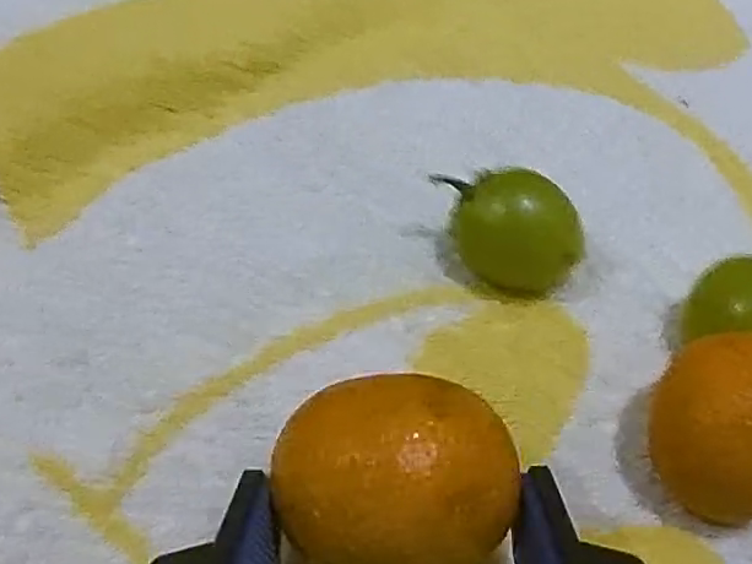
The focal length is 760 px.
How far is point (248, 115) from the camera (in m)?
0.204
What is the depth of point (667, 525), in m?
0.145
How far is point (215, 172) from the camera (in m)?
0.188
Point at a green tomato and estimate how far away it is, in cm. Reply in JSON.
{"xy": [515, 226], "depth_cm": 16.8}
